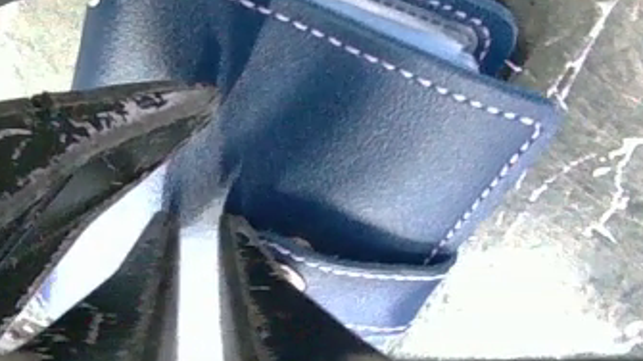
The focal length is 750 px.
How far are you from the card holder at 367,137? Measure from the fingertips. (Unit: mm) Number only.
43
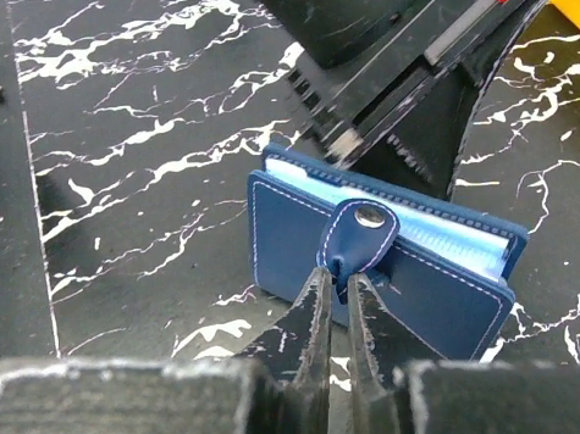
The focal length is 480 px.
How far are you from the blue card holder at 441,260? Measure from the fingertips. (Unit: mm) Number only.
32
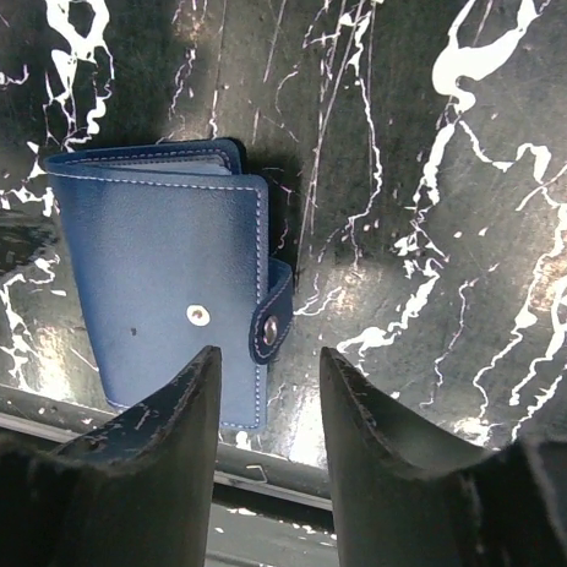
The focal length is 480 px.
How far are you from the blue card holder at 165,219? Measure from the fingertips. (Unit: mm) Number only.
60
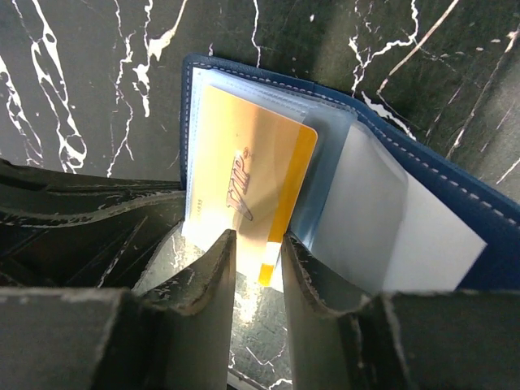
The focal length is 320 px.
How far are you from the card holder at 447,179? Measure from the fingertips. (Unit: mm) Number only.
84
